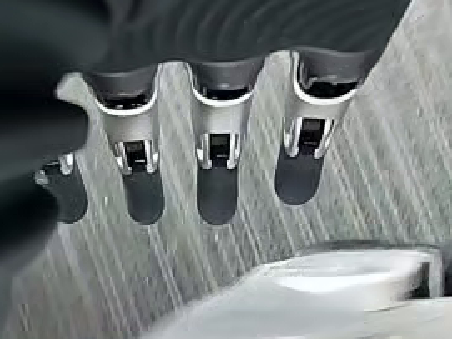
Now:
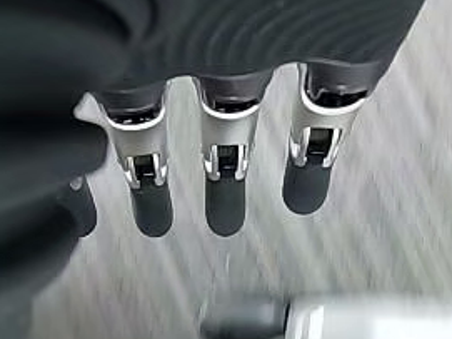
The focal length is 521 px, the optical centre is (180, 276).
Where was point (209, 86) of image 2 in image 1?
on the gripper
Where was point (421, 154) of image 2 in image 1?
hidden
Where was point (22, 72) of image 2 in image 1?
on the gripper
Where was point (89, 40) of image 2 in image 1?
on the gripper
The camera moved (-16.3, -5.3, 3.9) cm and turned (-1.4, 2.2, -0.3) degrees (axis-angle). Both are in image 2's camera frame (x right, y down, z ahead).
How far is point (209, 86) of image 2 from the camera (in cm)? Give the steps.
Match in image 1: it moves with the camera, so can't triangulate
Depth ≈ 14.5 cm
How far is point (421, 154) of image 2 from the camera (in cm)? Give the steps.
Match in image 1: hidden, so can't triangulate
Depth ≈ 60.8 cm
